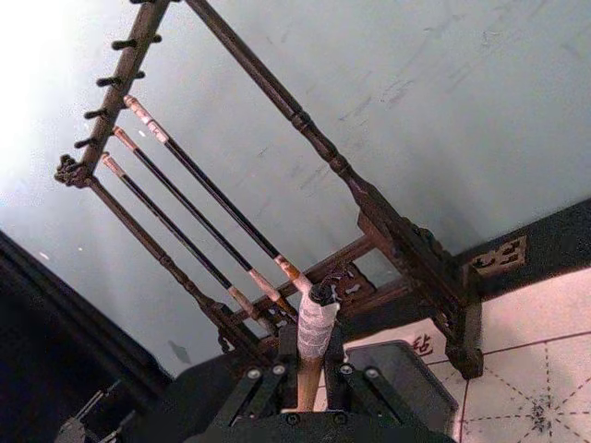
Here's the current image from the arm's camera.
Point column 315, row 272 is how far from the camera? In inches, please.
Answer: ~12.7 inches
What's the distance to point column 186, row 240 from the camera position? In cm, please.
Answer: ~36.4 centimeters
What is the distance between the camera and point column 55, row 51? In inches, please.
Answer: ~19.1 inches
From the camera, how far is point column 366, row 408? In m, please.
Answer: ~0.123 meters
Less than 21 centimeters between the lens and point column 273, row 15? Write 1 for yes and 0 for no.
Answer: 0
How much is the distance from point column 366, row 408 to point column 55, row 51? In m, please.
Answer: ~0.579 meters
